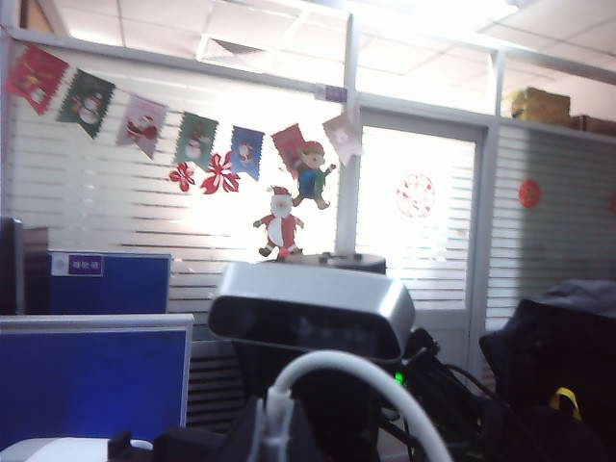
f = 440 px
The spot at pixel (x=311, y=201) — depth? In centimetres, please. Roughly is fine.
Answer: 173 cm
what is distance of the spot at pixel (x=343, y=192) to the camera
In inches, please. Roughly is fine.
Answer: 68 in
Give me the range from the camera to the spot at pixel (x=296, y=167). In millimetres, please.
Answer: 1711 mm
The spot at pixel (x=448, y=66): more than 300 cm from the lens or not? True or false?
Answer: false
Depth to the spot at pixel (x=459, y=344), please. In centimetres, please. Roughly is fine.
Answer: 179 cm
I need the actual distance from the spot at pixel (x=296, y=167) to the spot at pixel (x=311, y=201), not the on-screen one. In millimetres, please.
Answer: 144 mm
